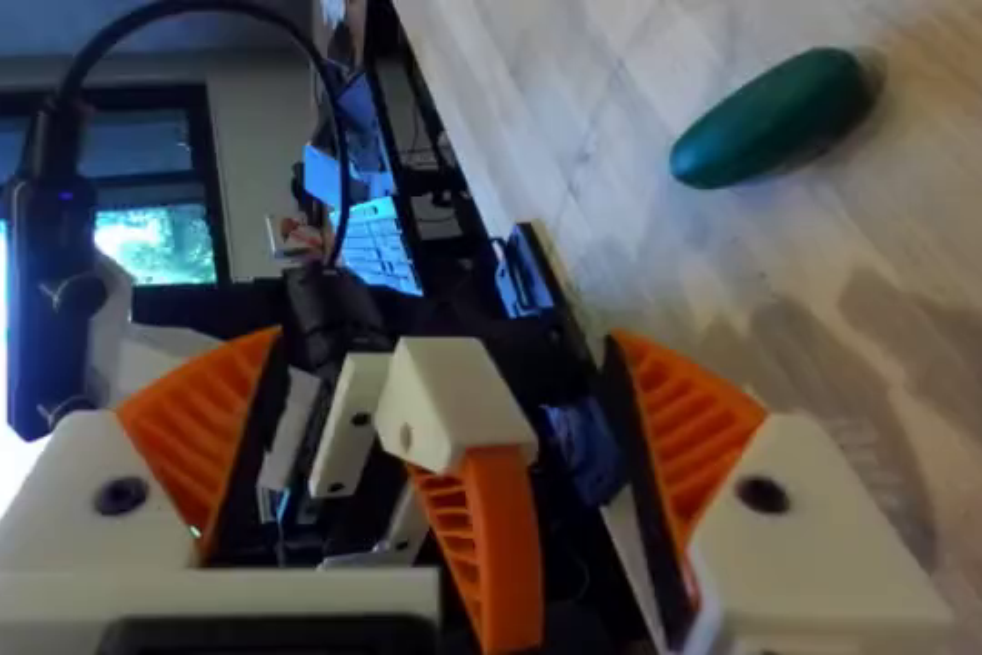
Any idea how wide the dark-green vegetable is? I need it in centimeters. 3.5
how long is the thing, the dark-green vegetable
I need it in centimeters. 7.5
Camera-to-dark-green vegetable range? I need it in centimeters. 23.5
